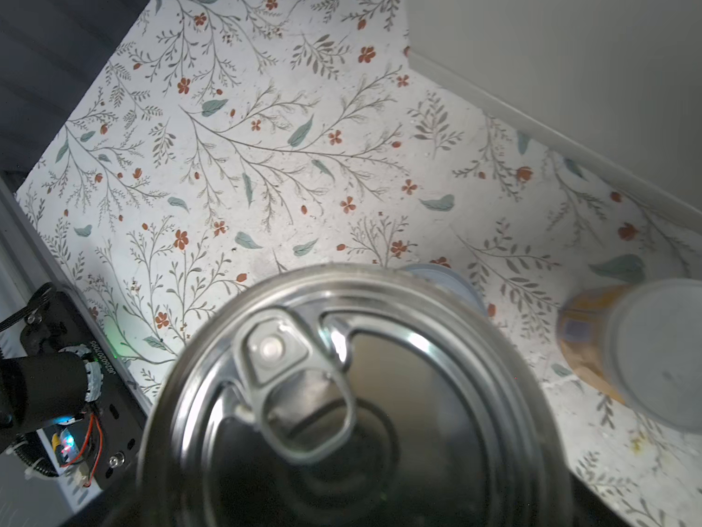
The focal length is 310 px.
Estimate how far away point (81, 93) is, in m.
0.435
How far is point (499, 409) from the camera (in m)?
0.061
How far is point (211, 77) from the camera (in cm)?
33.9
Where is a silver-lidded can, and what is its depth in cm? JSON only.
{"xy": [351, 413], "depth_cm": 6.6}
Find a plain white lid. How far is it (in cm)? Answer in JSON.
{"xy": [691, 346], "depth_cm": 14.4}
